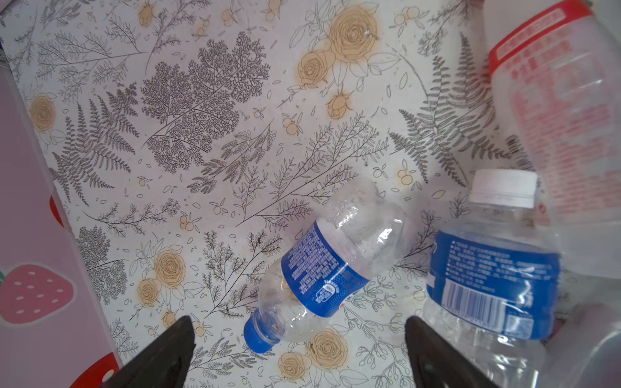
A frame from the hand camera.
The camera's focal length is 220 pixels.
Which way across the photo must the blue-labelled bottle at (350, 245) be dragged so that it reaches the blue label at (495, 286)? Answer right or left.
right

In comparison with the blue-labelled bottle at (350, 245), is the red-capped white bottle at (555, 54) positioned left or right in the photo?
right

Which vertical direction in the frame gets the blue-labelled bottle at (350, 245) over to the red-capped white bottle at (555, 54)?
up

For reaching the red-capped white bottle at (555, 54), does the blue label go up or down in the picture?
up

